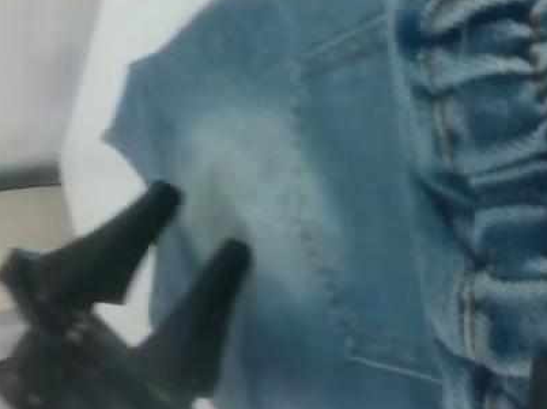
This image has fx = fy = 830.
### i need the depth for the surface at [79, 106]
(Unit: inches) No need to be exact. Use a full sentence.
The distance from the camera to the surface at [79, 106] is 32 inches.

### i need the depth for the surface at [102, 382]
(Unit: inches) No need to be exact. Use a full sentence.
The distance from the camera to the surface at [102, 382] is 14 inches.

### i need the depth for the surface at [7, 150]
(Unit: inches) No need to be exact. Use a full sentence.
The distance from the camera to the surface at [7, 150] is 40 inches.

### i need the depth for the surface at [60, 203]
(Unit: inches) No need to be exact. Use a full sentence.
The distance from the camera to the surface at [60, 203] is 43 inches.

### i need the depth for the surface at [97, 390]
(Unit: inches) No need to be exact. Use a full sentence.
The distance from the camera to the surface at [97, 390] is 14 inches.

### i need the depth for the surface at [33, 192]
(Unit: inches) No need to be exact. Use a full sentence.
The distance from the camera to the surface at [33, 192] is 43 inches.

